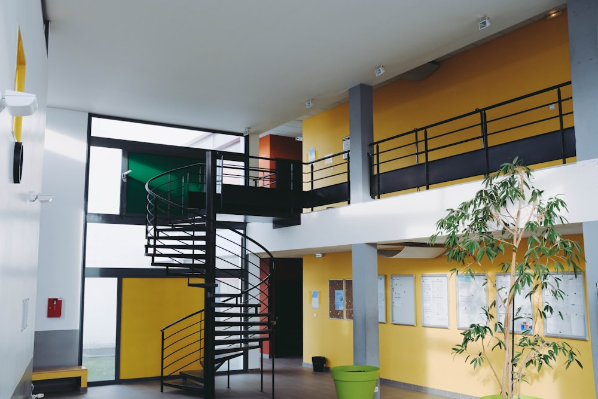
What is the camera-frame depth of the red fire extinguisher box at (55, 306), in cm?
969.5
